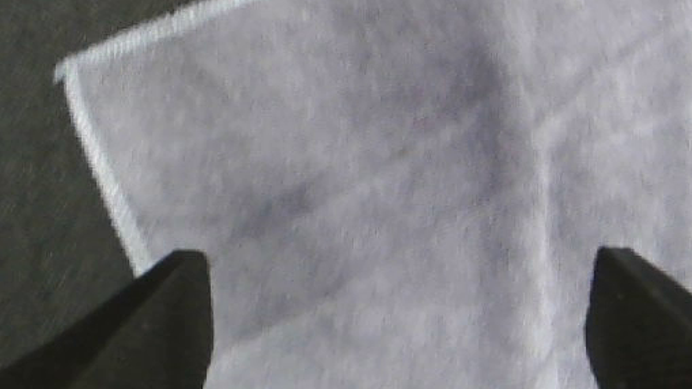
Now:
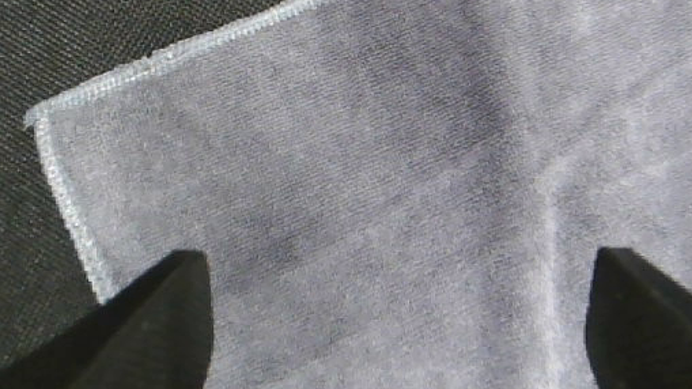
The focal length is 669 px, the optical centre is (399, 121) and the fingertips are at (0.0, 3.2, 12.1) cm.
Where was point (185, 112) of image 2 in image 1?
[206, 68]
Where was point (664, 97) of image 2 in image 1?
[651, 60]
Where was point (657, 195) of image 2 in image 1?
[644, 151]
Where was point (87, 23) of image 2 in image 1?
out of view
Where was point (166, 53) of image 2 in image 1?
[188, 13]
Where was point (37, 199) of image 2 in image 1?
[67, 147]
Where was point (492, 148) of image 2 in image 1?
[491, 106]
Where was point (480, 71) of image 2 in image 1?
[481, 33]
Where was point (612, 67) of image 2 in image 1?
[603, 31]
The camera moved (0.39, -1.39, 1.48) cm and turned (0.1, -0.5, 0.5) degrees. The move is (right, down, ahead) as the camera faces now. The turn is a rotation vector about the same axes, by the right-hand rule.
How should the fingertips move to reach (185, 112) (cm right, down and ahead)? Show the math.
In image 1: (206, 68)
Lens distortion: small
Corrected for the turn = (206, 68) rotated by (-0.1, 0.5, -0.5) degrees = (212, 71)
Parallax in y = 71 - 112 = -41 px
Pixels from centre = 71 - 121 = -50 px
Depth = (focal length · move down - pixels from centre · move ahead) / parallax = (669 · (-1.39) - (-50) · 1.48) / (-41) = (-929.91 - (-74)) / (-41) = -855.91 / (-41) = 20.9 cm
Right of the camera = (x - centre x) · depth / focal length = (185 - 399) · 20.9 / 669 = -6.7 cm
Down from the camera = (y - centre y) · depth / focal length = (112 - 121) · 20.9 / 669 = -0.3 cm
Offset = (right, down, depth) - fingertips = (-6.7, -0.3, 20.9) - (0.0, 3.2, 12.1) = (-6.7, -3.5, 8.8) cm
Between the fingers? no
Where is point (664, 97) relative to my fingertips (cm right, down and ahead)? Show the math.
In image 1: (651, 60)
Lens distortion: small
Corrected for the turn = (651, 60) rotated by (-0.1, 0.5, -0.5) degrees = (657, 59)
Parallax in y = 59 - 97 = -38 px
Pixels from centre = 59 - 121 = -62 px
Depth = (focal length · move down - pixels from centre · move ahead) / parallax = (669 · (-1.39) - (-62) · 1.48) / (-38) = (-929.91 - (-91.76)) / (-38) = -838.15 / (-38) = 22.1 cm
Right of the camera = (x - centre x) · depth / focal length = (664 - 399) · 22.1 / 669 = 8.8 cm
Down from the camera = (y - centre y) · depth / focal length = (97 - 121) · 22.1 / 669 = -0.8 cm
Offset = (right, down, depth) - fingertips = (8.8, -0.8, 22.1) - (0.0, 3.2, 12.1) = (8.8, -4.0, 10.0) cm
Between the fingers? no
